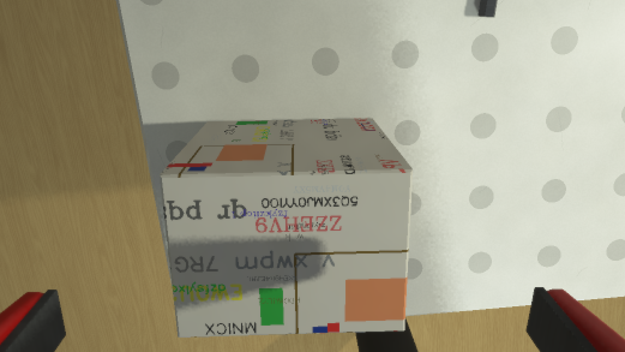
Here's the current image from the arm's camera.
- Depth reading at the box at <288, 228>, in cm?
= 14.7
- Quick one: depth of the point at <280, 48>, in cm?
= 21.0
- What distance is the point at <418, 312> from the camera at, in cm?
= 25.3
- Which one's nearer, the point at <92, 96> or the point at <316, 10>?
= point at <316, 10>
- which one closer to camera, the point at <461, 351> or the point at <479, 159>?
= point at <479, 159>
